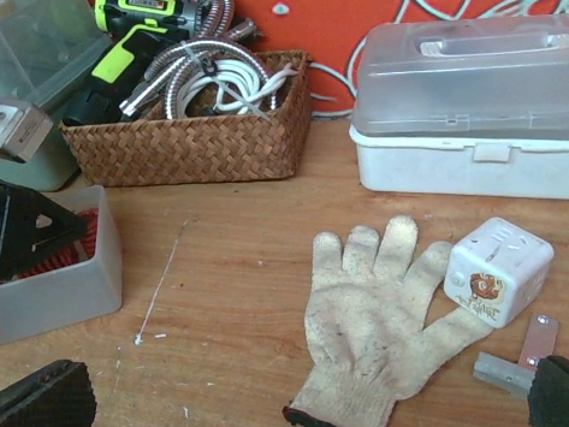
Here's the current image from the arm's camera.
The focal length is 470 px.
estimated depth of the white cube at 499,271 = 32.4 cm
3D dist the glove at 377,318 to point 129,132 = 32.6 cm
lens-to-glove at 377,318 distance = 37.2 cm
